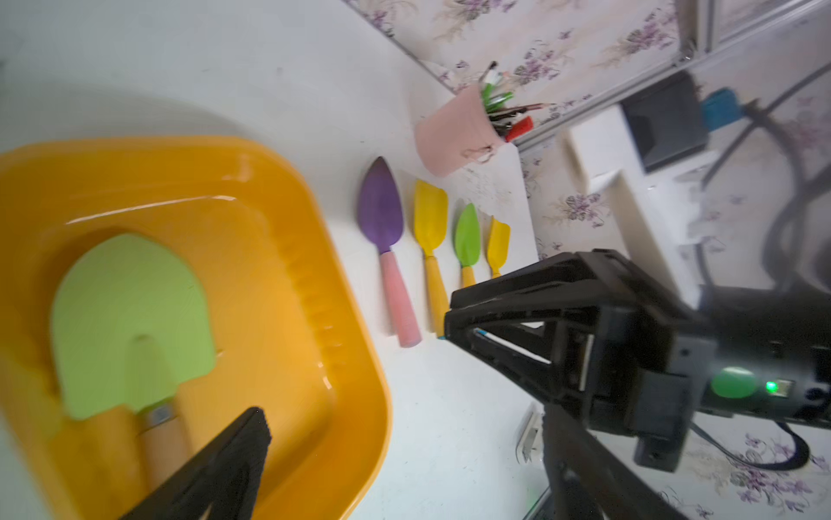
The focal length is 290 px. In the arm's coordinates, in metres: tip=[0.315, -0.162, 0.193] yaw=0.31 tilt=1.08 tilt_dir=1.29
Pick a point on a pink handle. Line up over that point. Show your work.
Pink handle: at (399, 304)
Going straight down, the gripper lands at: (234, 393)
Offset right in the picture ≈ 0.146 m
Offset up in the picture ≈ 0.079 m
Picture right, in the arm's axes = (cos(yaw), sin(yaw)) = (cos(0.31), sin(0.31)) = (0.952, 0.305)
Picture up, in the arm's axes = (-sin(yaw), cos(yaw)) = (-0.305, 0.952)
Move = offset right × picture right + offset up × picture up = 0.146 × (0.952, 0.305) + 0.079 × (-0.305, 0.952) = (0.115, 0.120) m
Target = tip + move = (0.315, -0.162) + (0.115, 0.120) = (0.430, -0.042) m
Length of the move = √(0.115² + 0.120²) = 0.166 m
Lined up already (within 0.02 m)? 0.166 ≥ 0.02, so no
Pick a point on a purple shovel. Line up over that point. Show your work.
Purple shovel: at (379, 203)
Going straight down, the gripper lands at: (234, 393)
Offset right in the picture ≈ 0.123 m
Offset up in the picture ≈ 0.195 m
Picture right, in the arm's axes = (cos(yaw), sin(yaw)) = (cos(0.31), sin(0.31)) = (0.952, 0.305)
Picture up, in the arm's axes = (-sin(yaw), cos(yaw)) = (-0.305, 0.952)
Move = offset right × picture right + offset up × picture up = 0.123 × (0.952, 0.305) + 0.195 × (-0.305, 0.952) = (0.058, 0.223) m
Target = tip + move = (0.315, -0.162) + (0.058, 0.223) = (0.373, 0.061) m
Length of the move = √(0.058² + 0.223²) = 0.230 m
Lined up already (within 0.02 m)? 0.230 ≥ 0.02, so no
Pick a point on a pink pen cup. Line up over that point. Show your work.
Pink pen cup: at (457, 138)
Going straight down, the gripper lands at: (234, 393)
Offset right in the picture ≈ 0.210 m
Offset up in the picture ≈ 0.304 m
Picture right, in the arm's axes = (cos(yaw), sin(yaw)) = (cos(0.31), sin(0.31)) = (0.952, 0.305)
Picture up, in the arm's axes = (-sin(yaw), cos(yaw)) = (-0.305, 0.952)
Move = offset right × picture right + offset up × picture up = 0.210 × (0.952, 0.305) + 0.304 × (-0.305, 0.952) = (0.107, 0.353) m
Target = tip + move = (0.315, -0.162) + (0.107, 0.353) = (0.422, 0.191) m
Length of the move = √(0.107² + 0.353²) = 0.369 m
Lined up already (within 0.02 m)? 0.369 ≥ 0.02, so no
